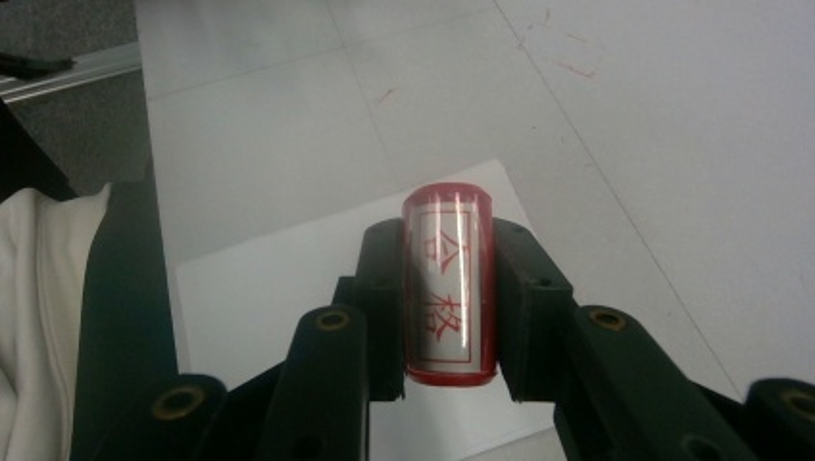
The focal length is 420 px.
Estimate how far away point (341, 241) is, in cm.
18.1
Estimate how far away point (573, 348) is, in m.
0.068
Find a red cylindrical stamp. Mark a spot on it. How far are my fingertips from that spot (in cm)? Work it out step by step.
Where the fingertips would meet: pixel (439, 254), depth ≈ 11.2 cm
Red cylindrical stamp: pixel (448, 208), depth ≈ 9.0 cm
Forward = object depth - fingertip depth = 9.0 - 11.2 = -2.2 cm
Right of the fingertips ≈ 0.0 cm
Down from the fingertips ≈ -1.1 cm
Straight-line distance = √(forward² + right² + down²) = √((-2.2)² + 0.0² + (-1.1)²) = 2.5 cm
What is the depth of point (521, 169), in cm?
19.6
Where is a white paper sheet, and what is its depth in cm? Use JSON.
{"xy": [252, 285], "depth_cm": 17.3}
